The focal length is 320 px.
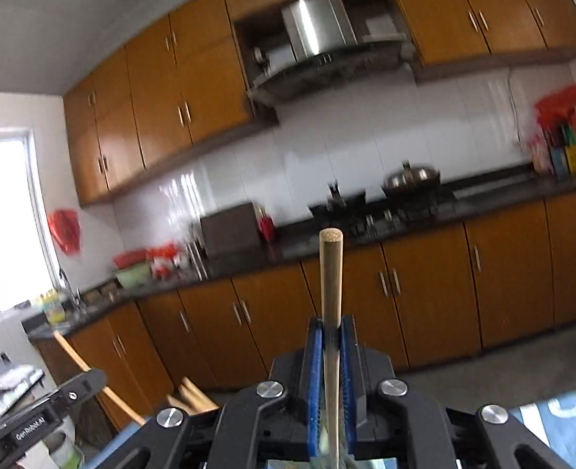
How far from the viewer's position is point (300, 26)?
148.2 centimetres

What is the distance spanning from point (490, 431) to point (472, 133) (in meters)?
1.94

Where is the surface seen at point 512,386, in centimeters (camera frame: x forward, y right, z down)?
(101.3, 92.2, 64.6)

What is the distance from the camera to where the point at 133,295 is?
184.1 centimetres

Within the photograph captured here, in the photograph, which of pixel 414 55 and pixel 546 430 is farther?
pixel 414 55

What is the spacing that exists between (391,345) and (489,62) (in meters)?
1.57

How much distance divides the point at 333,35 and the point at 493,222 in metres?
1.21

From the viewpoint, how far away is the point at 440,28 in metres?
1.23

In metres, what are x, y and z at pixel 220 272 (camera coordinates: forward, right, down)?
(1.624, -0.346, 0.192)

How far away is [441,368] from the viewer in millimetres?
1362

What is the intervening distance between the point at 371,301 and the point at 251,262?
2.030ft

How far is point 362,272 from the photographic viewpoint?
137.8cm

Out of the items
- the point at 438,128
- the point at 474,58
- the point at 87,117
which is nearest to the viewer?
the point at 474,58

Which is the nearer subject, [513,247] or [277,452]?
[277,452]

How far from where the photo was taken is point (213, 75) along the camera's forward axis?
1.61 m

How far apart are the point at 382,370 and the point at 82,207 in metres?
2.67

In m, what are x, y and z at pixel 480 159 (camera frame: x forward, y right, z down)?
(1.596, 1.089, -0.446)

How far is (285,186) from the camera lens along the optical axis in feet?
6.53

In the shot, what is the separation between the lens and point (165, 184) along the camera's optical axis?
2282 millimetres

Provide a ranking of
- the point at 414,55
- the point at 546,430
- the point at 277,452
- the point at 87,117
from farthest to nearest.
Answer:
the point at 87,117
the point at 414,55
the point at 546,430
the point at 277,452

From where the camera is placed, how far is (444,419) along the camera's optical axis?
0.06 m

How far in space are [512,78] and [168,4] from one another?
7.309 ft
